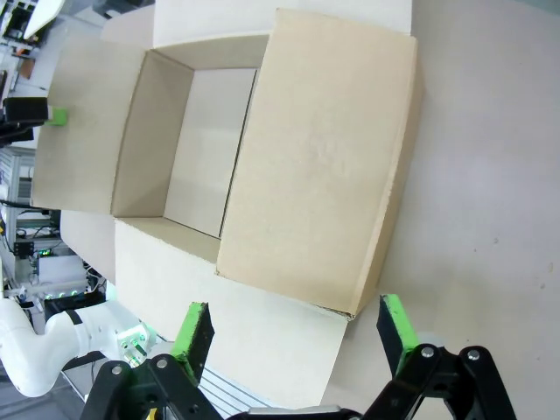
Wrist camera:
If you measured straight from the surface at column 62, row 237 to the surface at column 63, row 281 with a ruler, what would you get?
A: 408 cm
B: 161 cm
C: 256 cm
B

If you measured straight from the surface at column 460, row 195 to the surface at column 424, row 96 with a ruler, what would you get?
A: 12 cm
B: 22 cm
A

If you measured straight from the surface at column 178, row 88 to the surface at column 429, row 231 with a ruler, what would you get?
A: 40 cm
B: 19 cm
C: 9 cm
A

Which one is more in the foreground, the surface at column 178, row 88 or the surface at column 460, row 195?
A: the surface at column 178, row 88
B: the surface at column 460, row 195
B

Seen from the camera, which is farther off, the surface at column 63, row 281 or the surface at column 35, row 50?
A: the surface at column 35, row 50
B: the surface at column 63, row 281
A

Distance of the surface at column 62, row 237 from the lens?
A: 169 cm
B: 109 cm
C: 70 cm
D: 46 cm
C

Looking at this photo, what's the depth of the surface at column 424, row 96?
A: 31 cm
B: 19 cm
A

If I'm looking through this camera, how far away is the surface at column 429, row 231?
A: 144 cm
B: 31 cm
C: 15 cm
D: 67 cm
B

